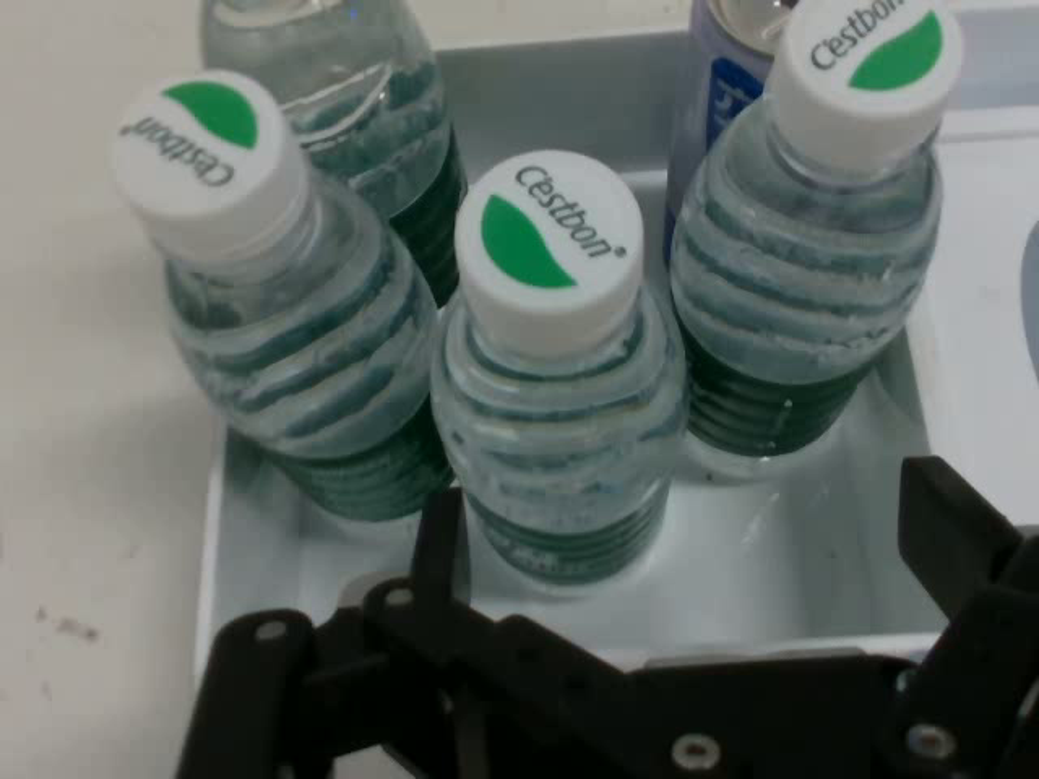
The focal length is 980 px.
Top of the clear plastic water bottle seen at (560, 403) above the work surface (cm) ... 19.0
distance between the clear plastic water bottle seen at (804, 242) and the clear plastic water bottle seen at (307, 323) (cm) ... 10.4
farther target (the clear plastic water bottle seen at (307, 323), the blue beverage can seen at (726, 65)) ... blue beverage can
